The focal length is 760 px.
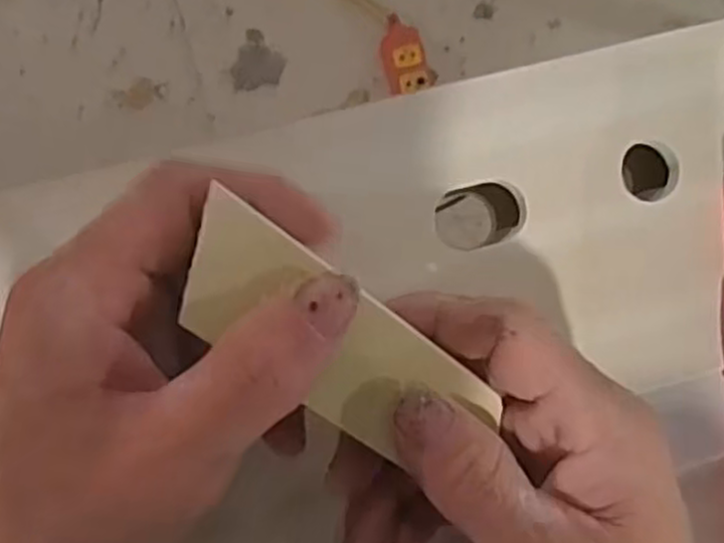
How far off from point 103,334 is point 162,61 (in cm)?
97.3

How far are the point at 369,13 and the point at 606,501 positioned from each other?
1004 mm

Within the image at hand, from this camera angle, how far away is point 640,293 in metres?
0.271

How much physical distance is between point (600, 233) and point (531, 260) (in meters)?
0.027

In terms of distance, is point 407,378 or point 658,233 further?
point 658,233

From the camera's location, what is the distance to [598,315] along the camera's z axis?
26.8cm

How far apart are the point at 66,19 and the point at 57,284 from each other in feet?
3.307

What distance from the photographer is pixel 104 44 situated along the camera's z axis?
3.497 ft

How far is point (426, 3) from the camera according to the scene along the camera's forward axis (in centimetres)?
112.9

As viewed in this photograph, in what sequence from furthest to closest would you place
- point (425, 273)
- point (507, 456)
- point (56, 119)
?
point (56, 119) → point (425, 273) → point (507, 456)

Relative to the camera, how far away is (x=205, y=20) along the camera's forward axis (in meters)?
1.082

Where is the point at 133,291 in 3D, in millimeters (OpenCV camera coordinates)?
(-53, 5, 177)

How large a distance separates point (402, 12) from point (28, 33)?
51.6cm

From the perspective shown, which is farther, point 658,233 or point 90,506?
point 658,233

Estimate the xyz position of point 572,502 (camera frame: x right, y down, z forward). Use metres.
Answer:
(0.054, 0.059, 0.191)

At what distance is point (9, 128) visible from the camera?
104.5 cm

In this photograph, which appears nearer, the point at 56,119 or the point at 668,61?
the point at 668,61

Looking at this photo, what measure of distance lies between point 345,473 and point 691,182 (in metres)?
0.162

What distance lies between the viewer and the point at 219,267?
17.8 centimetres

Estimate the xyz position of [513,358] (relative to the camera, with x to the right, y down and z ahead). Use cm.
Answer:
(4.0, 2.3, 20.0)

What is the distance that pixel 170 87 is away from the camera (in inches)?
42.01

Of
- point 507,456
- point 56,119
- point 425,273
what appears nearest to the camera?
point 507,456

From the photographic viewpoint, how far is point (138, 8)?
107.1 centimetres
